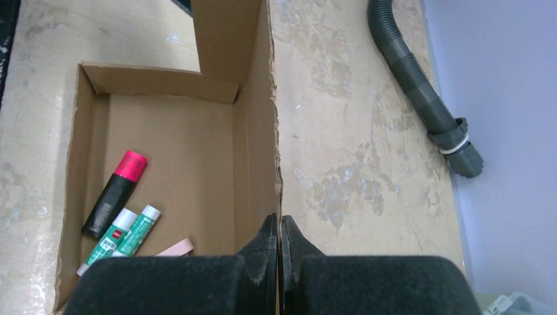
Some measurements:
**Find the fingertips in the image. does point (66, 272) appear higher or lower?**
lower

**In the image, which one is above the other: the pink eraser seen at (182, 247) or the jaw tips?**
the jaw tips

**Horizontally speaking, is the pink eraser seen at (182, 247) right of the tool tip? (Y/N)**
N

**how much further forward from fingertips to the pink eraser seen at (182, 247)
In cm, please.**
7.8

